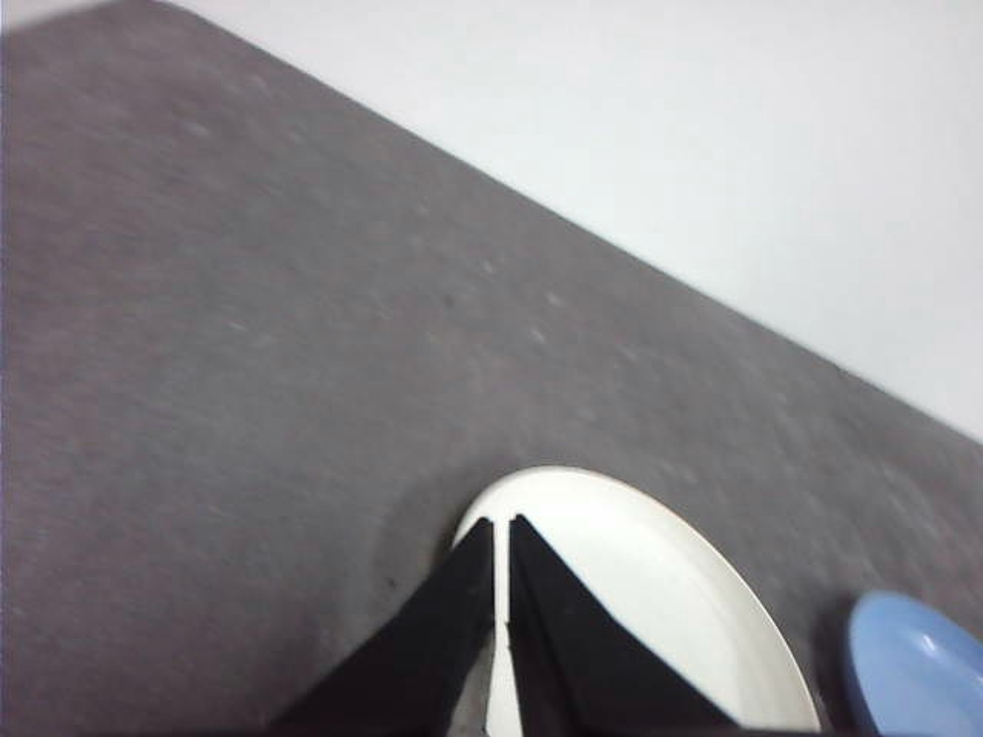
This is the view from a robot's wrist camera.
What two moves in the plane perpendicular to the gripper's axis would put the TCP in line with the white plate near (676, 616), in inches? The gripper should go 3.6 inches right and 7.3 inches down.
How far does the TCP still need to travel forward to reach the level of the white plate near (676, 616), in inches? 7.9 inches along the approach axis.
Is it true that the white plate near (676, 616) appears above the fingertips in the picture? No.
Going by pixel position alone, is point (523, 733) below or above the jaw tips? Point (523, 733) appears below the jaw tips in the image.
